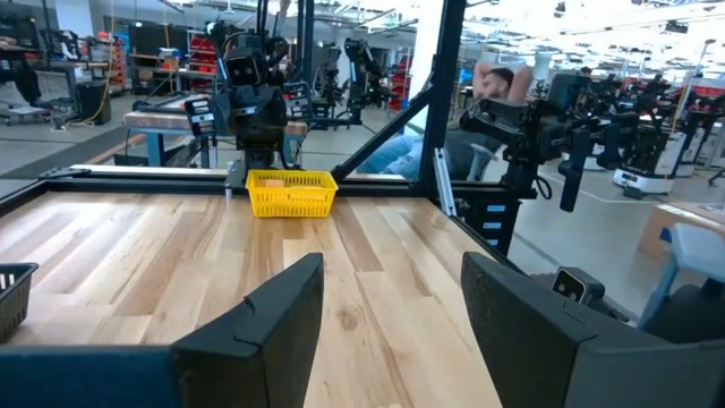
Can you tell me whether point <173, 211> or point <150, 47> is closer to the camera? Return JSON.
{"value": "point <173, 211>"}
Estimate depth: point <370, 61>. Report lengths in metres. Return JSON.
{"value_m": 3.73}
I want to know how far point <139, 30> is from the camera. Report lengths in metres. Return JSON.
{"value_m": 3.72}
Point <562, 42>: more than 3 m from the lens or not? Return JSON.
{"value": true}
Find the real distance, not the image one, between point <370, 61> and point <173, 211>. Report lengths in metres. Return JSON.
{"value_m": 3.47}
